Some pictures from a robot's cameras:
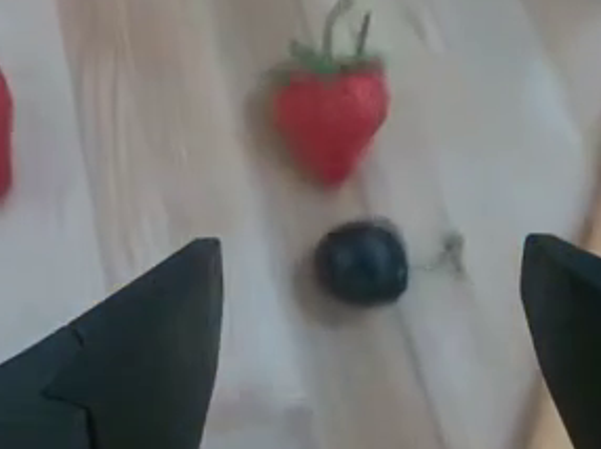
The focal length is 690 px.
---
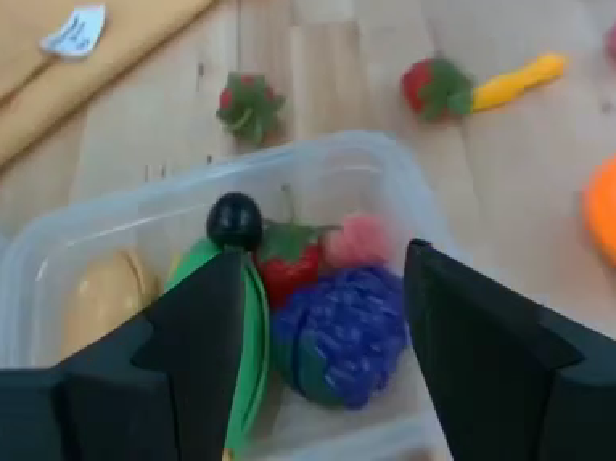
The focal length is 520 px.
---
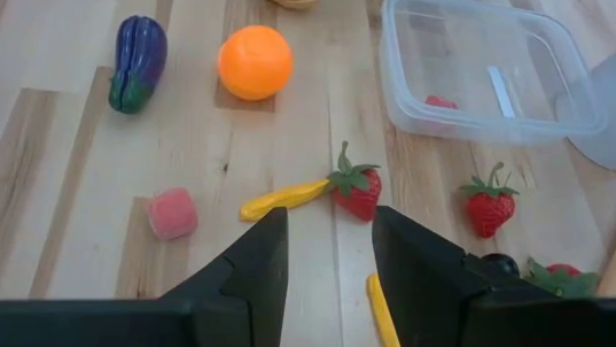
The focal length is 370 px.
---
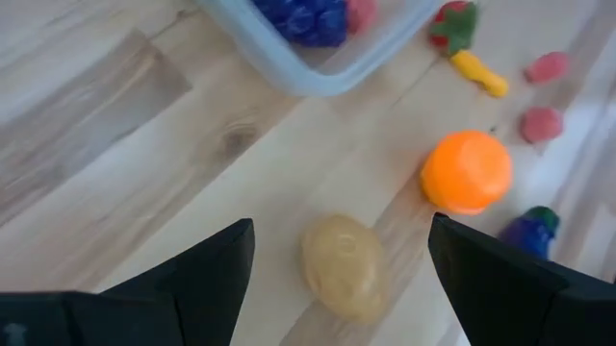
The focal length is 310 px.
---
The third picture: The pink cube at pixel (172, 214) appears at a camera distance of 8.5 in.
